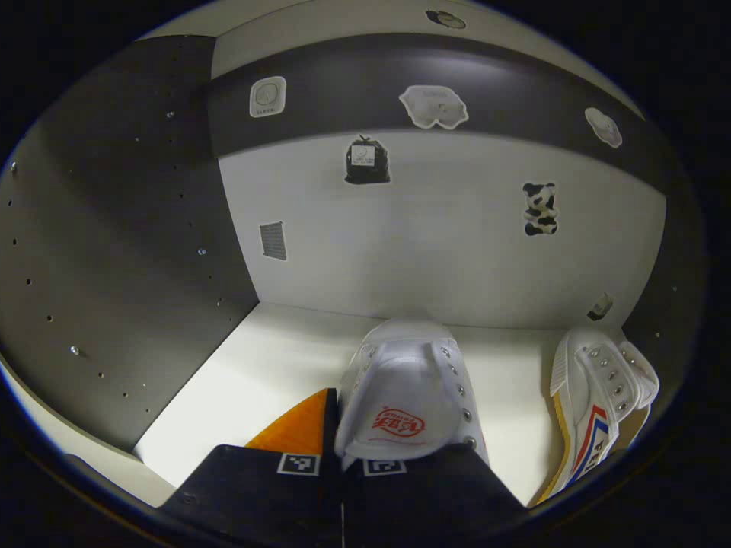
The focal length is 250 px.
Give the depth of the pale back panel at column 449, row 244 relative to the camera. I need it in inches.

The depth is 7.7 in.

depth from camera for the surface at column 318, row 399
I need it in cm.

Its depth is about 12.1 cm.

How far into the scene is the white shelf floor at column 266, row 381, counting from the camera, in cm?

20.0 cm, roughly.

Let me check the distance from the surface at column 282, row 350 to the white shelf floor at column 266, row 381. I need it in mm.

About 45 mm.

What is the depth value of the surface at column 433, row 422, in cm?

8.9 cm.

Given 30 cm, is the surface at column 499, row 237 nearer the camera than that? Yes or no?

yes

